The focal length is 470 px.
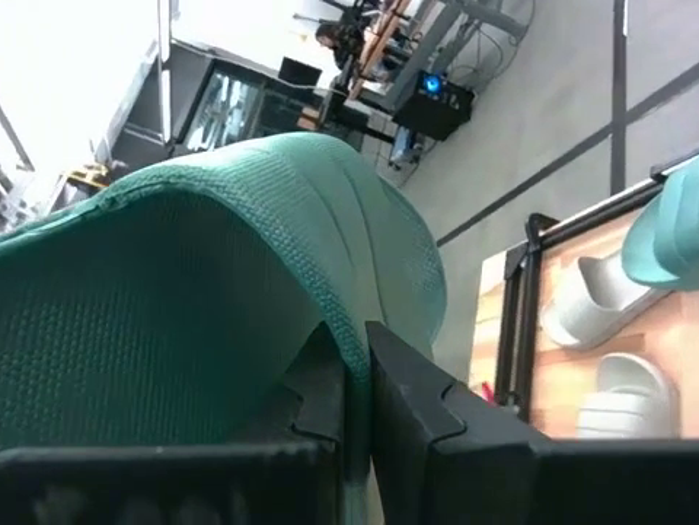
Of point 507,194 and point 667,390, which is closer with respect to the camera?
point 667,390

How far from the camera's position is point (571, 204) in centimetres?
224.9

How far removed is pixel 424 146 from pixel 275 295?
449.1 centimetres

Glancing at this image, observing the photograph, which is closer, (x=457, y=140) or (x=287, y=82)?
(x=457, y=140)

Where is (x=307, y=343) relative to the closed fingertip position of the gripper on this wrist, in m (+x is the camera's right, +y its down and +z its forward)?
(-0.011, -0.002, -0.017)

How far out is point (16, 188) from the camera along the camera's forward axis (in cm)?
316.9

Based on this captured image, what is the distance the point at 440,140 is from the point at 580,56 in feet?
5.310

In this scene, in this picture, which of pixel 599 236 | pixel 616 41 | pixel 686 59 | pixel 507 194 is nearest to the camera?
pixel 599 236

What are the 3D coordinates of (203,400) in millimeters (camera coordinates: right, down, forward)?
(-46, 44, 147)

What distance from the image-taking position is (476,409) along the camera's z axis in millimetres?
68

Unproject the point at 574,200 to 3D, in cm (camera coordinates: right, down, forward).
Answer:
(102.6, -28.4, 223.5)

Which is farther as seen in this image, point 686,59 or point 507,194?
point 507,194

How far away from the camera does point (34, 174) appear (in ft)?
10.951

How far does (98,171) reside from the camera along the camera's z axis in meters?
4.485

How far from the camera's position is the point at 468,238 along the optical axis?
310.3 centimetres

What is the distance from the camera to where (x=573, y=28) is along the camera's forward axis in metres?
2.723

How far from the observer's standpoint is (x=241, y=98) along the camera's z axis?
497.2 centimetres

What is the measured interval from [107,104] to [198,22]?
1371 mm

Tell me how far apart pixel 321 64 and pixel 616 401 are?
14.654 feet

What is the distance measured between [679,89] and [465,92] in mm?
1991

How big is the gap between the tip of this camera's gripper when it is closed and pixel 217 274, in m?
0.056

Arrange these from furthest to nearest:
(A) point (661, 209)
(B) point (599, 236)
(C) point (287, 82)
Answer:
(C) point (287, 82) > (B) point (599, 236) > (A) point (661, 209)

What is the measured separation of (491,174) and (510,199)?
369 mm

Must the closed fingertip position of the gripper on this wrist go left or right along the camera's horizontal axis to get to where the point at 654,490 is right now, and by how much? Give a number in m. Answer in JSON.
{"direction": "right", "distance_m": 0.021}

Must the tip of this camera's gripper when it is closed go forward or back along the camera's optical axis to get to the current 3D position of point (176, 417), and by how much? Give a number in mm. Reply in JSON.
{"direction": "forward", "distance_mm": 33}

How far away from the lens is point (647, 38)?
2.128 metres

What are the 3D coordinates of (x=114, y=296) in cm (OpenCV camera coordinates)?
(-6.5, 1.0, 12.7)
